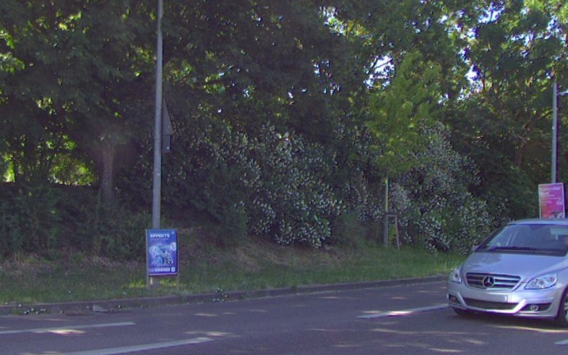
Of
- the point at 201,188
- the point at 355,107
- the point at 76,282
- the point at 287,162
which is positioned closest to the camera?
the point at 76,282

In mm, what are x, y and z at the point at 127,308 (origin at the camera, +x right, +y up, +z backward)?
(-2725, -2200, -11619)

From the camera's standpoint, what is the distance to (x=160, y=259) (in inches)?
520

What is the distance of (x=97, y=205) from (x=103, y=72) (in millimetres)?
3117

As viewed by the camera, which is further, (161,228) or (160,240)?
(161,228)

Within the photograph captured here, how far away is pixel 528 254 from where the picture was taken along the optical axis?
11.2 m

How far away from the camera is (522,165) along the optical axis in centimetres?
3670

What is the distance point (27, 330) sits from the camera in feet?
28.5

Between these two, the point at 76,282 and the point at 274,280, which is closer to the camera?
the point at 76,282

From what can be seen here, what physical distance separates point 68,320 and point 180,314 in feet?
6.00

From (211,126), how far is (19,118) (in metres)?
9.73

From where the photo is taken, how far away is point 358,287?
52.6ft

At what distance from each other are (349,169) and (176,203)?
6444mm

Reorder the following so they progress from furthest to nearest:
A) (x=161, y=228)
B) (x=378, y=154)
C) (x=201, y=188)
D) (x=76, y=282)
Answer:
(x=378, y=154) > (x=201, y=188) > (x=161, y=228) > (x=76, y=282)

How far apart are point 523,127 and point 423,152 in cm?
803

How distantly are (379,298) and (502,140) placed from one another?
2300cm

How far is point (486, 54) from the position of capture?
30057 mm

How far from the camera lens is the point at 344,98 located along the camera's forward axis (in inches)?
1053

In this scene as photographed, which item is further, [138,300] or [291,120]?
[291,120]

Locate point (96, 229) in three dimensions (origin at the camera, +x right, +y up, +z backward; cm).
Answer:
(-432, -115, -1532)

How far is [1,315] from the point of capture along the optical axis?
395 inches

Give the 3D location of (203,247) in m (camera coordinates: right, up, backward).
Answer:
(-2.13, -1.77, -17.92)

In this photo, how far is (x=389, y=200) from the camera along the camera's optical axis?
23.8 meters
